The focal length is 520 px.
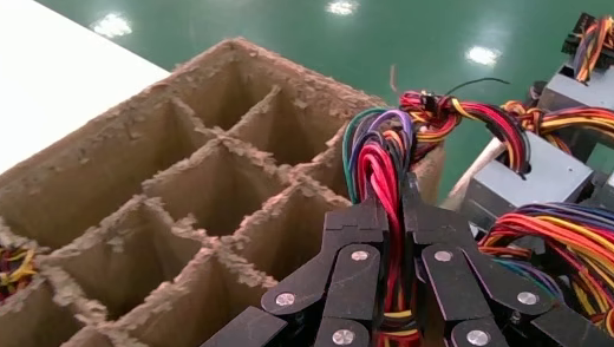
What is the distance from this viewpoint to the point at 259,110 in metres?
0.512

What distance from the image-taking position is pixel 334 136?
48.9cm

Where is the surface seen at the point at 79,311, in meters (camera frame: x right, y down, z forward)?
(-0.158, 0.097, 0.373)

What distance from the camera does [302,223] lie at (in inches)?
18.16

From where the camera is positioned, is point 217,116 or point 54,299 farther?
point 217,116

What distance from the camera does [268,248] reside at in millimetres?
438

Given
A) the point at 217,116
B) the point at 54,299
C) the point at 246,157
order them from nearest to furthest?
the point at 54,299, the point at 246,157, the point at 217,116

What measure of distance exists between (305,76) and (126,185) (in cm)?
20.6

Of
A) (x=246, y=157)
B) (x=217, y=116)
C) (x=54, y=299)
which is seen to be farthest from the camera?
(x=217, y=116)

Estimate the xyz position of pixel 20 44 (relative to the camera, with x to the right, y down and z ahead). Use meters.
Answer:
(-0.536, -0.243, 1.025)

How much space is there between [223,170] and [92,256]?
0.446 feet

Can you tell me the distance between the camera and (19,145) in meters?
0.841

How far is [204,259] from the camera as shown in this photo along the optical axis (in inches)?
15.68

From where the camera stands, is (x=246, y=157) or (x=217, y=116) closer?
(x=246, y=157)

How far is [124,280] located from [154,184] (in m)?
0.090

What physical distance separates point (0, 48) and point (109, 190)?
0.675m

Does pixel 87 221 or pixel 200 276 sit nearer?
pixel 200 276

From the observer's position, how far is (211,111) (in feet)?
1.863

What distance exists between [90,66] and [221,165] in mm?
610

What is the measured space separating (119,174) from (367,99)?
247mm

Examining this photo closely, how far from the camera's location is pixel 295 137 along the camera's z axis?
21.69 inches

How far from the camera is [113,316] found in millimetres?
471

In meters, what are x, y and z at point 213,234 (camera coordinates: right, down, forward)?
(-0.093, 0.062, 0.529)
